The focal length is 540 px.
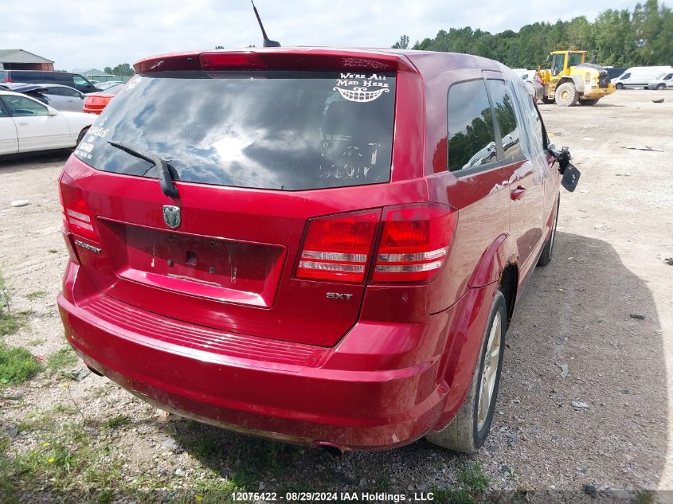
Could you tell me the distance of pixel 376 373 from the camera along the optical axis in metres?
1.84

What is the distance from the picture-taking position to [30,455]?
2566 mm

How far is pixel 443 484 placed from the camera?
2.49m

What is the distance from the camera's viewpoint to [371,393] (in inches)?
72.4

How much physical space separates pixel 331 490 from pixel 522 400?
135 cm

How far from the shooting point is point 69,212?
2.41m

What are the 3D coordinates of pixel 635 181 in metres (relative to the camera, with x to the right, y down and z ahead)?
(5.43, -1.29, 9.76)

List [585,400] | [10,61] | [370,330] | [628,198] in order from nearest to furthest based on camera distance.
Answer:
[370,330] < [585,400] < [628,198] < [10,61]

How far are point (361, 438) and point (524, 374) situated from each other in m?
1.92

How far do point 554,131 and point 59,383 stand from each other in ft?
56.5

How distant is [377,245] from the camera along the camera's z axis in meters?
1.84

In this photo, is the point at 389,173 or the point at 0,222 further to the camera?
the point at 0,222

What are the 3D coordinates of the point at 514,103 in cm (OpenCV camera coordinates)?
(116, -97, 352)

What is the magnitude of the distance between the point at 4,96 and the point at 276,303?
11.3 m

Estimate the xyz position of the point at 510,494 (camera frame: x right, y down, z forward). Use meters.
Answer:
(0.79, 1.10, 2.44)

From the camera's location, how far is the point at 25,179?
9477 millimetres

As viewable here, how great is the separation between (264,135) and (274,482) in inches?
61.7

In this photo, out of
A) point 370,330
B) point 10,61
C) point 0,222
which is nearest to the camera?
point 370,330

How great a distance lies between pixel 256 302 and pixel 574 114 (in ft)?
83.7

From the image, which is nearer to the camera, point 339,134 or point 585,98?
point 339,134

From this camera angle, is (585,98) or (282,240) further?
(585,98)

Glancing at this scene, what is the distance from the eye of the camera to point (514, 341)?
3.94m

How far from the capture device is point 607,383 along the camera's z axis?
3367 millimetres
